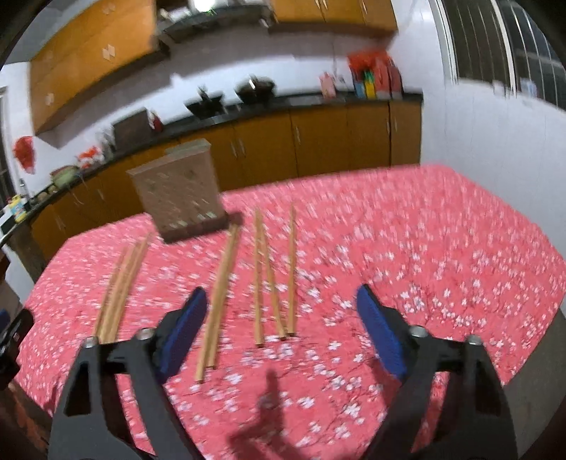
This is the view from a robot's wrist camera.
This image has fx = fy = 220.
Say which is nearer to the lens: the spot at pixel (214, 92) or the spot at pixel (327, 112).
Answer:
The spot at pixel (327, 112), it seems.
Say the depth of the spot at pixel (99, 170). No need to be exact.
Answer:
It's roughly 1.2 m from the lens.
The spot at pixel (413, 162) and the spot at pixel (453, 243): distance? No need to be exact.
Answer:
roughly 1.8 m
